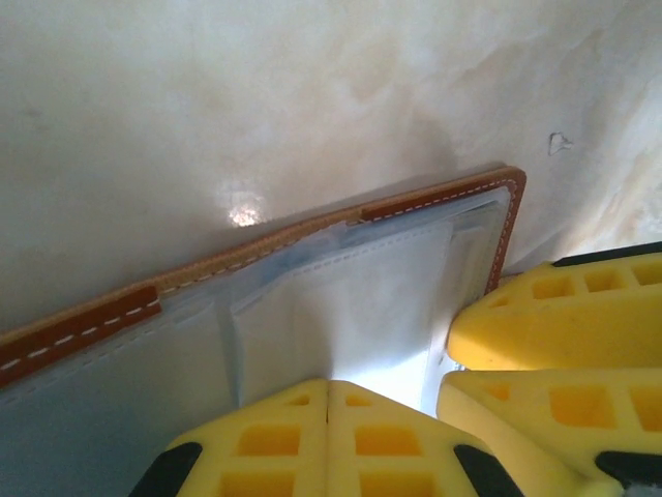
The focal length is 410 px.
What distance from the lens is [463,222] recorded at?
0.338 ft

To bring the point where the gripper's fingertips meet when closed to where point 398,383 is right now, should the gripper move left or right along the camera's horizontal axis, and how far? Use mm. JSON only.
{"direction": "right", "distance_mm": 20}

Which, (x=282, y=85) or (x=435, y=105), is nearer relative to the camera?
(x=282, y=85)

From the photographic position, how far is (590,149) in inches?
5.49

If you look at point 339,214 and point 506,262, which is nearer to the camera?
point 339,214

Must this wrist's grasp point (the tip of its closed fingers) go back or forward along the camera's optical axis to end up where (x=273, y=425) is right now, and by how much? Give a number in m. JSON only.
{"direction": "back", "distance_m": 0.023}

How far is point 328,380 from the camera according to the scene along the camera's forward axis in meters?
0.089

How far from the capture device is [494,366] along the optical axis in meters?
0.115

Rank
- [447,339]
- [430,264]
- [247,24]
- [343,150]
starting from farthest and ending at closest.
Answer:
[447,339], [430,264], [343,150], [247,24]

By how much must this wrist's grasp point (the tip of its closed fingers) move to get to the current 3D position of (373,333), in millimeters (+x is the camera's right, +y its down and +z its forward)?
(11, -15, 3)

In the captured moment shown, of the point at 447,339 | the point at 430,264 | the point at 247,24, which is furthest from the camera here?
the point at 447,339

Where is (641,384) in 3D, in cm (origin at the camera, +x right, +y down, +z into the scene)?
(5.7, 2.4, 7.3)

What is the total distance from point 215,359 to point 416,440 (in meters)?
0.037

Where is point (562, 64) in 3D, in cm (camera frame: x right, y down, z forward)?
(6.3, -4.9, 10.6)

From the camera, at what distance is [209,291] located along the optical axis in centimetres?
6.8

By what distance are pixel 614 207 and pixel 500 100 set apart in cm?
12.4

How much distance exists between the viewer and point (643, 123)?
0.517 feet

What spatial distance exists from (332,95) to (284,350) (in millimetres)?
49

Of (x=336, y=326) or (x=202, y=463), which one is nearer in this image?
(x=202, y=463)

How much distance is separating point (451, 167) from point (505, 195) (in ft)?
0.080

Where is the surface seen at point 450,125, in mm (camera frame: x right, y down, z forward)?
(28, -28, 91)

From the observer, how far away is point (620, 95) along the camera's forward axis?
13.4 centimetres

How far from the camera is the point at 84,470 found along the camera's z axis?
6.7cm

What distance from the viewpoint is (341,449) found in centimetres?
6.2

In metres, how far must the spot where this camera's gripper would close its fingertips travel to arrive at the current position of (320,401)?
0.016

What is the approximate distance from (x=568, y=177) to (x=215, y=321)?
0.129 m

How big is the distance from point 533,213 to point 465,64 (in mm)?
69
